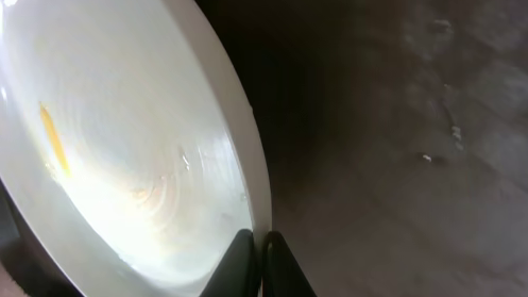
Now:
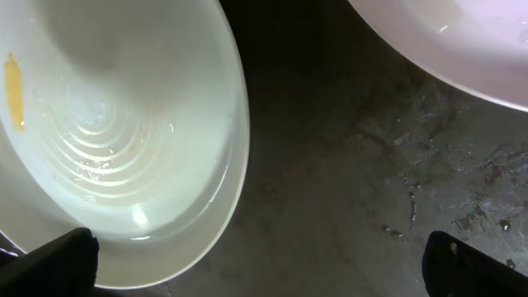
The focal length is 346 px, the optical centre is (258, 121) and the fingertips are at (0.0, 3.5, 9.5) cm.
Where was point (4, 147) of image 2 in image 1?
[60, 194]
